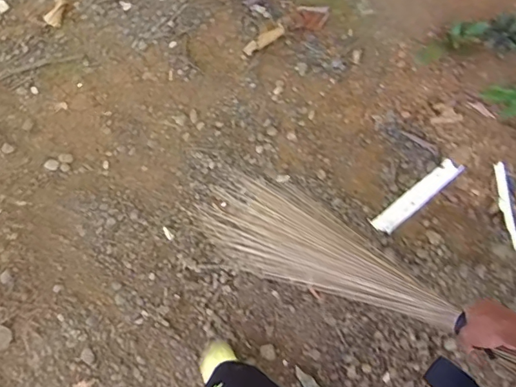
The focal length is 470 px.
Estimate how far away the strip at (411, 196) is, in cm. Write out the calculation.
Endpoints: (377, 230), (455, 164)
Actual size ≈ 35.8 cm
Apparent size = √((455 − 377)² + (230 − 164)²) = 102 px
Distance = focal length × actual size / apparent size = 470 × 35.8 / 102 = 165.0 cm
